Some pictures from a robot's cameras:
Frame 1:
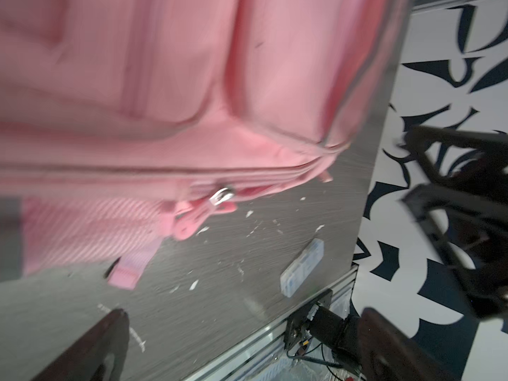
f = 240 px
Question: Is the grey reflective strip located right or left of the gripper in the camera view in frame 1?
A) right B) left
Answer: B) left

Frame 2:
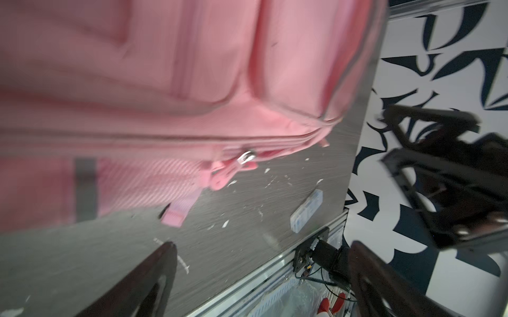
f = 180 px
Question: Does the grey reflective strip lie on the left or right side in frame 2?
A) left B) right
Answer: A) left

